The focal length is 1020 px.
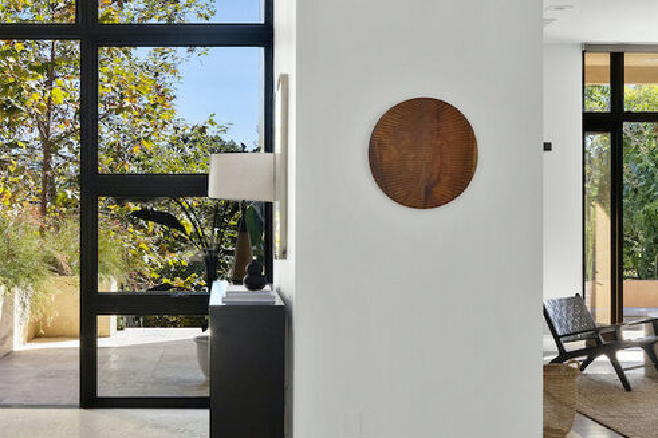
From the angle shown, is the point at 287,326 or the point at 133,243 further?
the point at 133,243

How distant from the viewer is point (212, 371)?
419cm

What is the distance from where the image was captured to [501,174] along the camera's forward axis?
411cm

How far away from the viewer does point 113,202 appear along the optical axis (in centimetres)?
573

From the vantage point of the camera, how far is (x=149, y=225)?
5.77 m

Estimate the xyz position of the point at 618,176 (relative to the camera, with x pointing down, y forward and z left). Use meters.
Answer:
(-0.39, 9.46, -2.61)

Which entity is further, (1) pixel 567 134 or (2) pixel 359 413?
(1) pixel 567 134

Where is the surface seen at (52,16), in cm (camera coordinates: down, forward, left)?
(-117, 573, 160)

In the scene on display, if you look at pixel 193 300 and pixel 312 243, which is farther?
pixel 193 300

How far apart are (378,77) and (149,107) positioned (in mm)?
2079

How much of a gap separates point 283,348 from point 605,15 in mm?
4902

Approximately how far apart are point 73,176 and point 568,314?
388cm

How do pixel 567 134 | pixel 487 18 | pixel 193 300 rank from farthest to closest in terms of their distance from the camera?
pixel 567 134, pixel 193 300, pixel 487 18

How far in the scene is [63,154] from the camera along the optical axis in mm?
5917

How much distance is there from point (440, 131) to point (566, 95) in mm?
5530

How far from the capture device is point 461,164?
4.09m

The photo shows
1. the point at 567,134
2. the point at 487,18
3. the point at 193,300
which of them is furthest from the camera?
the point at 567,134

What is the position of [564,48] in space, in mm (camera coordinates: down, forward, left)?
(-1532, 9279, -2103)

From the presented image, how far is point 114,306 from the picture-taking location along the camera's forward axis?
18.8 feet

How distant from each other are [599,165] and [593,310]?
132 cm

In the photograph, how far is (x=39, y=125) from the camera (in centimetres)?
593

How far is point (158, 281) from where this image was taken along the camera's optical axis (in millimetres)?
5768

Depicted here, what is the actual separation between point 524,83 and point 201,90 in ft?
7.38
